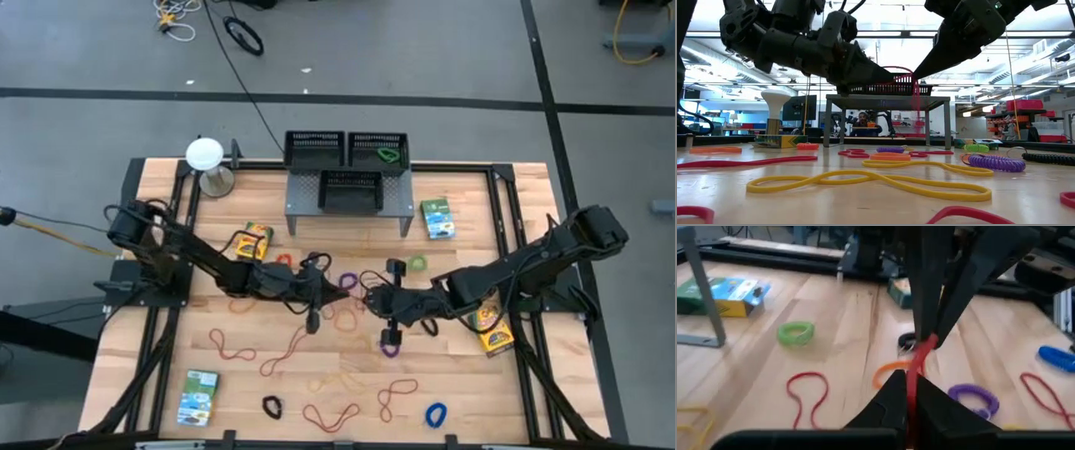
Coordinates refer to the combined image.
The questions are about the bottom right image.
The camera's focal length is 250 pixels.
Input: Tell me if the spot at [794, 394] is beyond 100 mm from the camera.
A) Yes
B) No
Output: A)
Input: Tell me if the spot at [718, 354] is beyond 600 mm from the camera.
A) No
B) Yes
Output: A)
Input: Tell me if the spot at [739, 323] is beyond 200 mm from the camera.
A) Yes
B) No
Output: A)
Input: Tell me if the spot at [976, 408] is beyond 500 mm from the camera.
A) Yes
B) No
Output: B)
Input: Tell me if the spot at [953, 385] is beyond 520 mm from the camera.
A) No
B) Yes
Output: A)
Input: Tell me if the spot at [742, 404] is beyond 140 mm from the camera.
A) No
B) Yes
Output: B)
